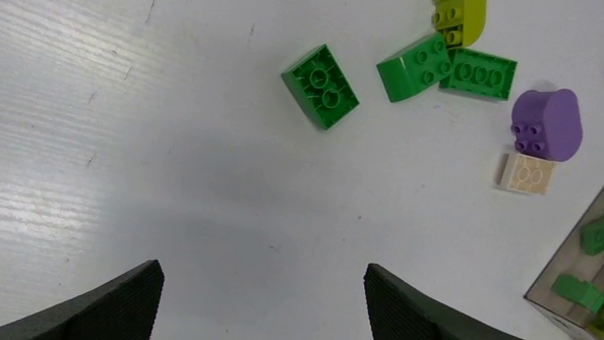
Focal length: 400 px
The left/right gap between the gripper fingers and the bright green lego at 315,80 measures three centimetres to the right.
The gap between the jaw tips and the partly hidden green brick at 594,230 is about forty-two centimetres.
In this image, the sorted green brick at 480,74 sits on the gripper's right.
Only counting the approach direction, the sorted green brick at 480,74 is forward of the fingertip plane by twenty-two centimetres.
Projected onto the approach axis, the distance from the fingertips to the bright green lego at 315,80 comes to seventeen centimetres.
